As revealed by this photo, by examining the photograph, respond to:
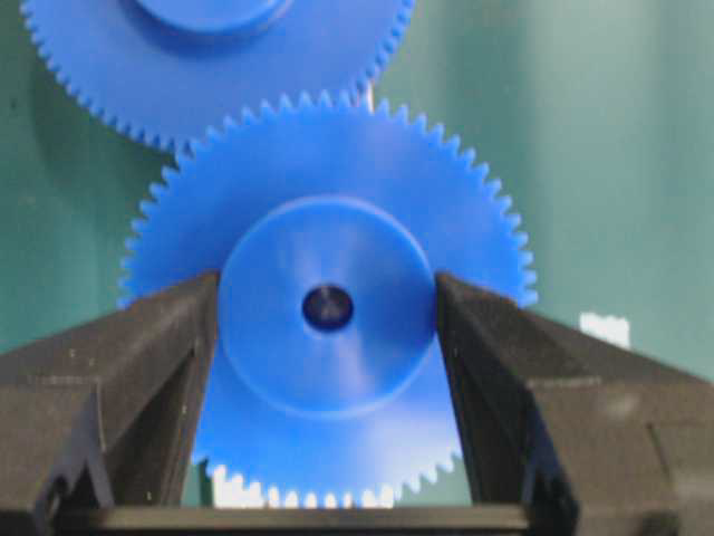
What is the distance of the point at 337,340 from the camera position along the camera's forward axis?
0.531ft

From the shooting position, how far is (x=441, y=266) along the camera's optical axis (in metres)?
0.167

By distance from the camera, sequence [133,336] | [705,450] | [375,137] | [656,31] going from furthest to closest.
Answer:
[656,31] → [375,137] → [133,336] → [705,450]

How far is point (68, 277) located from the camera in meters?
0.241

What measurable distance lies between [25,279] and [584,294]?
19.0 centimetres

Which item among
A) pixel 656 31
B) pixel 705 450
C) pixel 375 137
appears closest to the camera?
pixel 705 450

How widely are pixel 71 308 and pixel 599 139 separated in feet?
0.601

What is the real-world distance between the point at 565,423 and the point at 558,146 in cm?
15.3

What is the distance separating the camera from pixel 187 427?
14.0cm

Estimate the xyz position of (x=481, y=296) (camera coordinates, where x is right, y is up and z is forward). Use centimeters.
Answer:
(2.7, -0.7, 13.9)

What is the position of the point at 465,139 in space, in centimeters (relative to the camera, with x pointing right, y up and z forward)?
(3.9, 4.0, 22.7)

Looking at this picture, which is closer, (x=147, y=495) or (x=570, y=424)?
(x=570, y=424)

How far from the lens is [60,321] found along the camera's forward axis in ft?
0.801

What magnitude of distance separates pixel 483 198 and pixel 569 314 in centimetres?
9.2

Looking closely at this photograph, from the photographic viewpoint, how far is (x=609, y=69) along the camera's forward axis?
0.218 m

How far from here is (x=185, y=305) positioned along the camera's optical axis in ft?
0.466

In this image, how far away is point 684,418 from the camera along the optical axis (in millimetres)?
89

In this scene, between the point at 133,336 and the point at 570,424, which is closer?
the point at 570,424

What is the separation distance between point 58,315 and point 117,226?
38 mm

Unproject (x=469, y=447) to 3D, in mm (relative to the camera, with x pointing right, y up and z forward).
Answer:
(24, -36, 137)

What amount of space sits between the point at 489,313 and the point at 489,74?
0.120 metres

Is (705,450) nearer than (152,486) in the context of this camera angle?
Yes

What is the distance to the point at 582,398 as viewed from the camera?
0.303 feet
